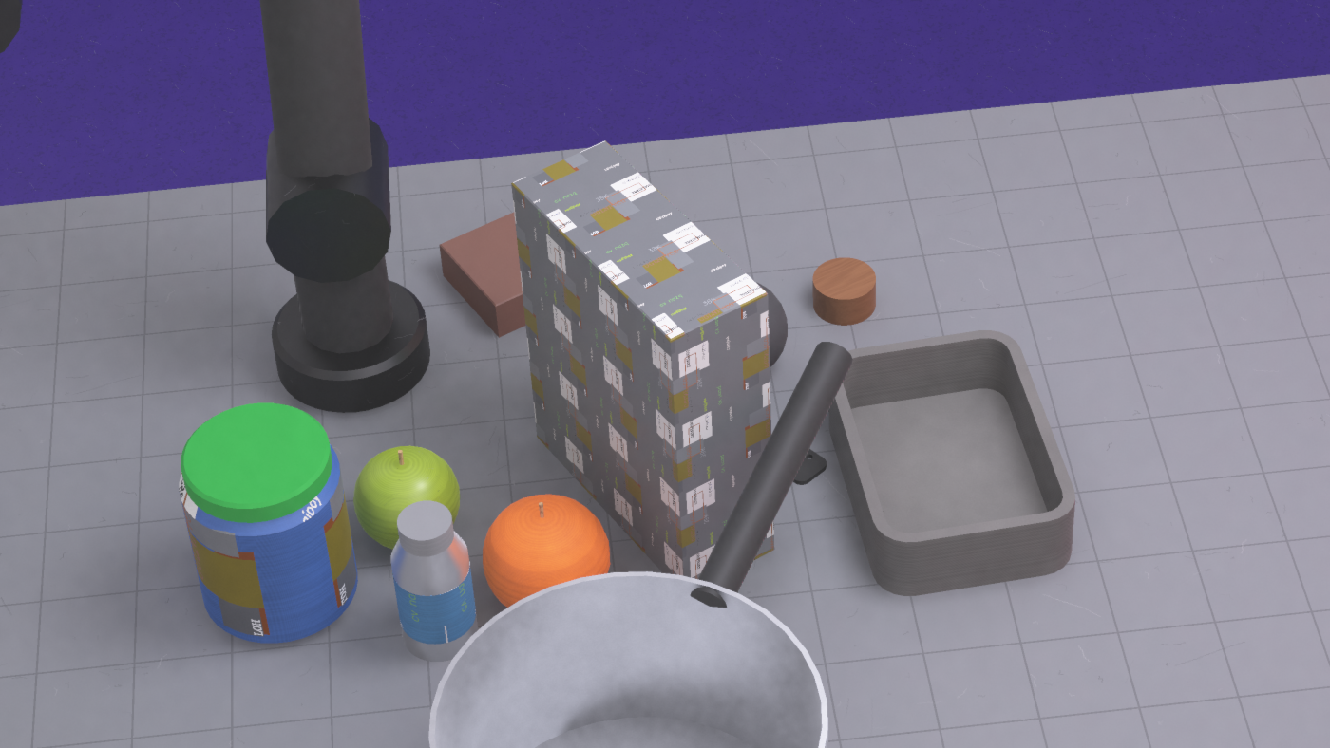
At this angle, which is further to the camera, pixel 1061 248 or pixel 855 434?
pixel 1061 248

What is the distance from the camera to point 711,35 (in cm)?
365.7

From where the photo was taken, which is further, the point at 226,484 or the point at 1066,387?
the point at 1066,387

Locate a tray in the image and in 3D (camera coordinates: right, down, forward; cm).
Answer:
(951, 464), at (16.9, 5.4, 179.0)

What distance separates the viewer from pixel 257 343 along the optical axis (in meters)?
1.898

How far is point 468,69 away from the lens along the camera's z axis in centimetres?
362.9

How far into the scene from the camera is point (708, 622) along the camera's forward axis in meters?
1.596

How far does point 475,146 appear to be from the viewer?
3523 mm

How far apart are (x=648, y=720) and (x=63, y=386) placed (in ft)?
1.515

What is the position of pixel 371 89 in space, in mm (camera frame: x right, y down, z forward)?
(-349, -339, 3609)

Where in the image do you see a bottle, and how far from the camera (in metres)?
(432, 583), 1.656 metres

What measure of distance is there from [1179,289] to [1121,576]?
249 mm

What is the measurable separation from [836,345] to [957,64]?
198.4 centimetres

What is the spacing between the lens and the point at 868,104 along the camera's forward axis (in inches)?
139.69

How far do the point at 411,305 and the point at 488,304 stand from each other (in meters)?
0.049

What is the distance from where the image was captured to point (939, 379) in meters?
1.824

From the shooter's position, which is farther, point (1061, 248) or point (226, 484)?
point (1061, 248)

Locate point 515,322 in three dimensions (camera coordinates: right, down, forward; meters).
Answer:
(-0.093, -0.032, 1.890)

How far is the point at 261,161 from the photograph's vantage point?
3520 mm
